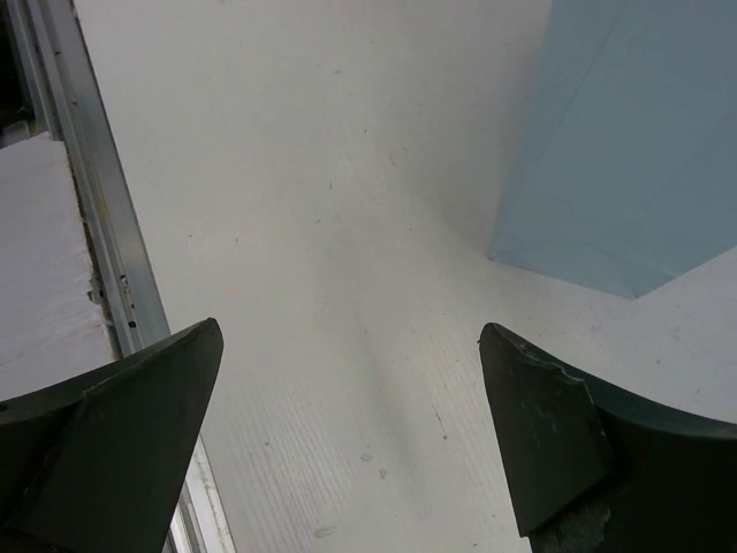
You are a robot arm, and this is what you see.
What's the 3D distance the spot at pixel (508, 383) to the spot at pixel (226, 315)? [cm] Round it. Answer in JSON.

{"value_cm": 26}

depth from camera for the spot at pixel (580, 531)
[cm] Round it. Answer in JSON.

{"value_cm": 8}

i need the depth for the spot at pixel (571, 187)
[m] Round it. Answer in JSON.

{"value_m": 0.23}

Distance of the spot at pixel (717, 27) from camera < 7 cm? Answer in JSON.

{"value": false}

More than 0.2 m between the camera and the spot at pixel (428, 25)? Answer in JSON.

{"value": true}

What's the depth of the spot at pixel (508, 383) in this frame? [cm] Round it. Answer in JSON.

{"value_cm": 12}

